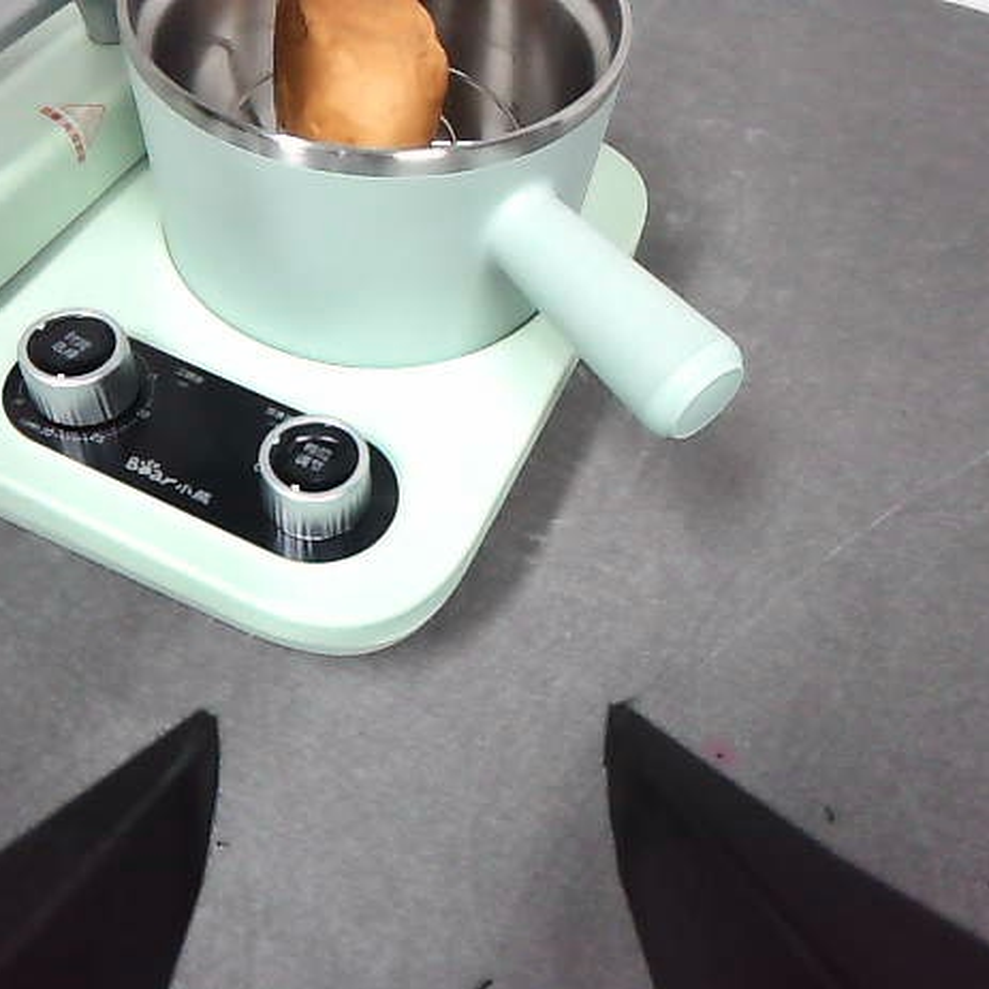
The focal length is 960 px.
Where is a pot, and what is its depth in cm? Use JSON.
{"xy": [362, 257], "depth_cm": 28.6}
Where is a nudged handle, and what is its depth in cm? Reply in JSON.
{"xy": [665, 362], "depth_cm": 25.1}
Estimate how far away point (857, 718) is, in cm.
32.7
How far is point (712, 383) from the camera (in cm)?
25.0
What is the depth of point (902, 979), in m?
0.068
